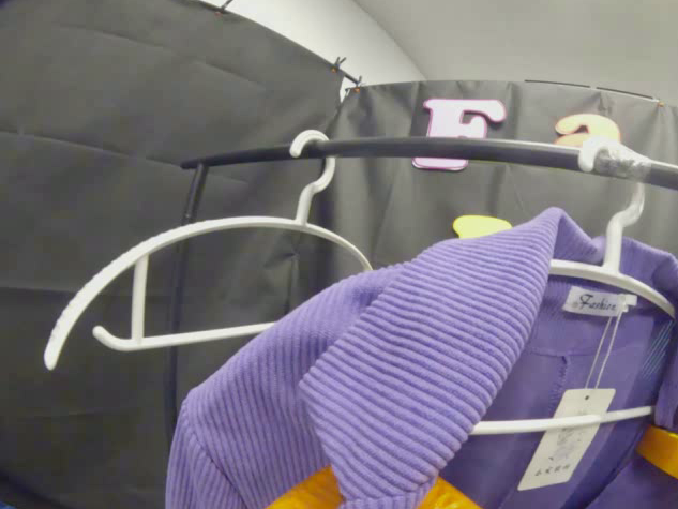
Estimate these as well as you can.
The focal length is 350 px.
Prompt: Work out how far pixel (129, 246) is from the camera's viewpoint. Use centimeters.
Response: ~78.4 centimeters

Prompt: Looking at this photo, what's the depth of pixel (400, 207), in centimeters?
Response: ~105.8 centimeters

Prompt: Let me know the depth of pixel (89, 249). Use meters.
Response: ~0.702 meters

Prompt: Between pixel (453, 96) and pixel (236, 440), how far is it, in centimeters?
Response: ~127.3 centimeters

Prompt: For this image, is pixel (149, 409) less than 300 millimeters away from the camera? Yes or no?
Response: No

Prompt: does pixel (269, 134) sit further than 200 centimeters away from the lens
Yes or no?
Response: No

